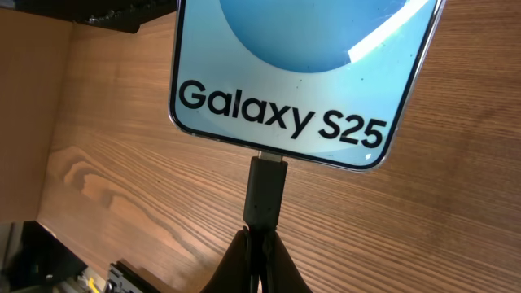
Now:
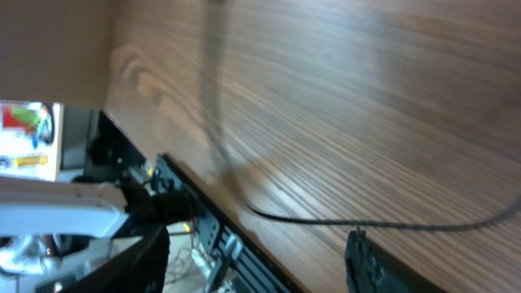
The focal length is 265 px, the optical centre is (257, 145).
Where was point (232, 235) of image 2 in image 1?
out of view
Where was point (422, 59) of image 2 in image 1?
hidden
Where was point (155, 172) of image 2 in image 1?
[108, 287]
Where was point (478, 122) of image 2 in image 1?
[422, 184]
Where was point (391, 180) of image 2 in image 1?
[366, 249]
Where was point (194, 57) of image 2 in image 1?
[149, 154]
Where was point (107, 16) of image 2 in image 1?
[46, 121]
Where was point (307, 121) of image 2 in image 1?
hidden
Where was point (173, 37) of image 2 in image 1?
[124, 137]
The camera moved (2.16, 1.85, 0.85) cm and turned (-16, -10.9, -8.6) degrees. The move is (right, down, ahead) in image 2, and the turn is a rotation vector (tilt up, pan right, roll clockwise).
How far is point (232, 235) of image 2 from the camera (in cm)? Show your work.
Match in image 1: out of view, so can't triangulate
Depth ≈ 42.5 cm
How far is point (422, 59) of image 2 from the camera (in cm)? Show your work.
Match in image 1: hidden, so can't triangulate
Depth ≈ 25.8 cm
